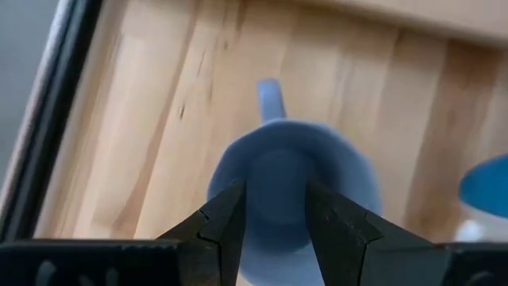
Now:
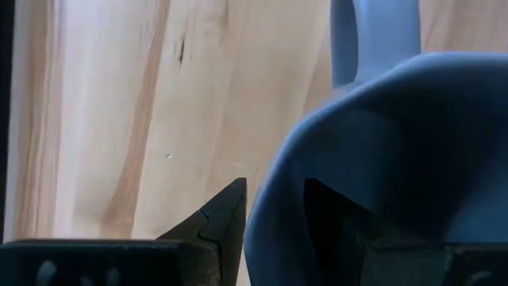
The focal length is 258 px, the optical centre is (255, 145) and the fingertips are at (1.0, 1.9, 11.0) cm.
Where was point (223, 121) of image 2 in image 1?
[206, 156]
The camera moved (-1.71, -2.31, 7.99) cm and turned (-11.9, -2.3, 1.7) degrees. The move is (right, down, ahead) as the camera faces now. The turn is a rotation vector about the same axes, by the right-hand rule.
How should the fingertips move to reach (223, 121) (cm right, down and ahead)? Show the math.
Match in image 1: (206, 156)
Lens distortion: small
With the camera's turn undone = (206, 156) rotated by (11.9, 2.3, -1.7) degrees = (216, 103)
Parallax in y = 103 - 121 = -18 px
Pixels from centre = 103 - 145 = -42 px
Depth = (focal length * move down - pixels from centre * move ahead) / parallax = (258 * (-2.31) - (-42) * 7.99) / (-18) = (-595.98 - (-335.58)) / (-18) = -260.4 / (-18) = 14.5 cm
Right of the camera = (x - centre x) * depth / focal length = (223 - 255) * 14.5 / 258 = -1.8 cm
Down from the camera = (y - centre y) * depth / focal length = (121 - 145) * 14.5 / 258 = -1.3 cm
Offset = (right, down, depth) - fingertips = (-1.8, -1.3, 14.5) - (1.0, 1.9, 11.0) = (-2.8, -3.2, 3.5) cm
If I closed now, would that point be between the fingertips? no
